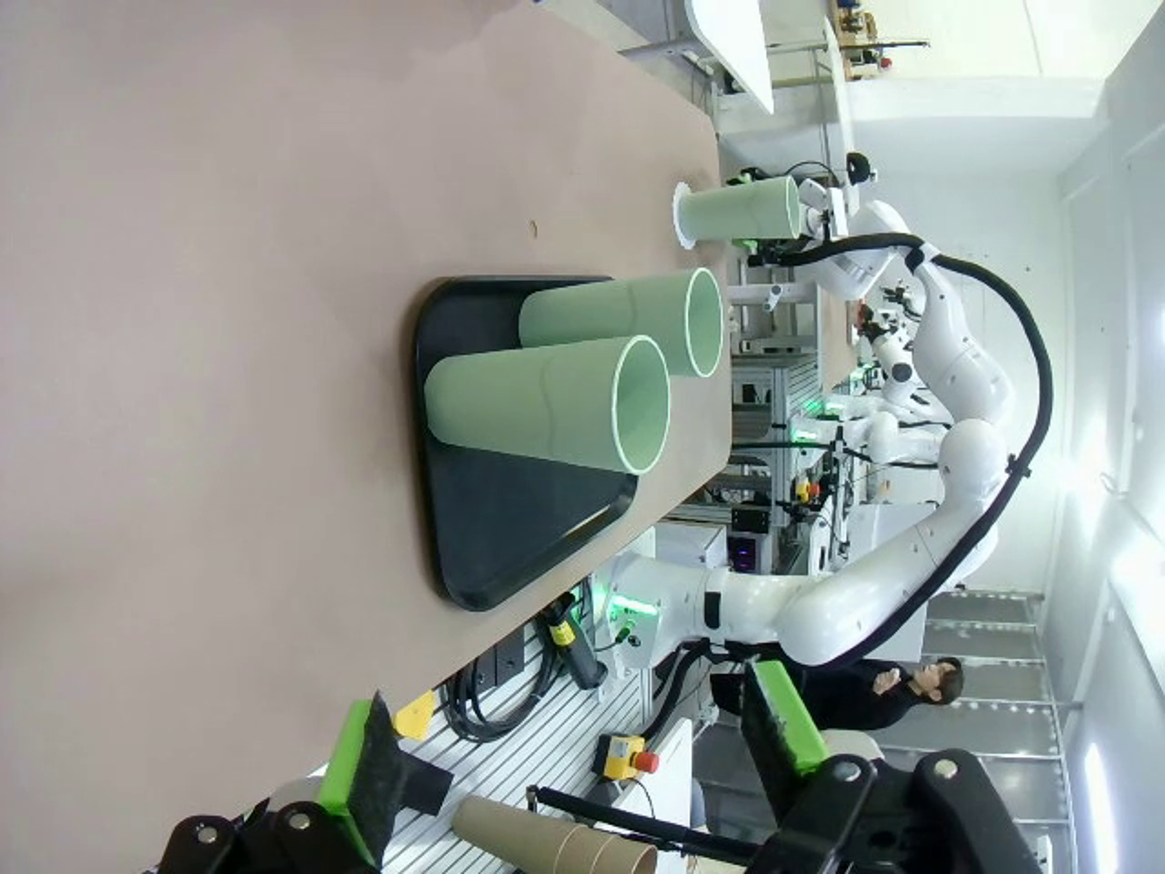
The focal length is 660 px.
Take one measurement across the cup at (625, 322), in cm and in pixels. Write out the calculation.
Physical size ≈ 17.1 cm
Endpoints: (519, 322), (723, 322)
Size in the image = 723 - 519 = 204 px
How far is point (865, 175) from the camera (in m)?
2.95
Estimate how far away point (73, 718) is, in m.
0.24
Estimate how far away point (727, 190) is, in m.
0.83
